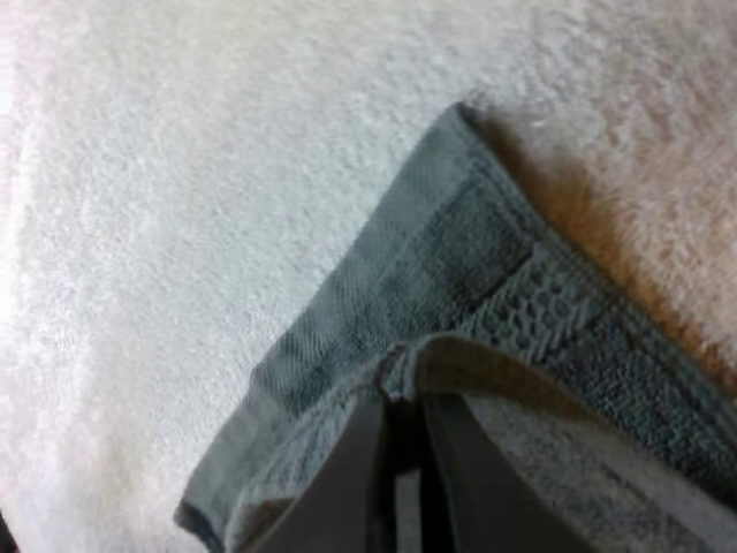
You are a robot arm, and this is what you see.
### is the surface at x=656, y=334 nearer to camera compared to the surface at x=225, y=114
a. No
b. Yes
b

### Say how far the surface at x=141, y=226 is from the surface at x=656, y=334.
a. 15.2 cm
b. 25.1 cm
b

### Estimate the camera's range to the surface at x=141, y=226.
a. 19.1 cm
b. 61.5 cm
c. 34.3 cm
c

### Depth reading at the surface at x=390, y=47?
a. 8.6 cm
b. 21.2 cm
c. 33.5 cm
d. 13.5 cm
b

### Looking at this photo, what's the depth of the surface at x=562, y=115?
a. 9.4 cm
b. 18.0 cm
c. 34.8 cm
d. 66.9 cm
b

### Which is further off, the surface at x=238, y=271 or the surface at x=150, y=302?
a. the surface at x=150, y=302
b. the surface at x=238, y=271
a

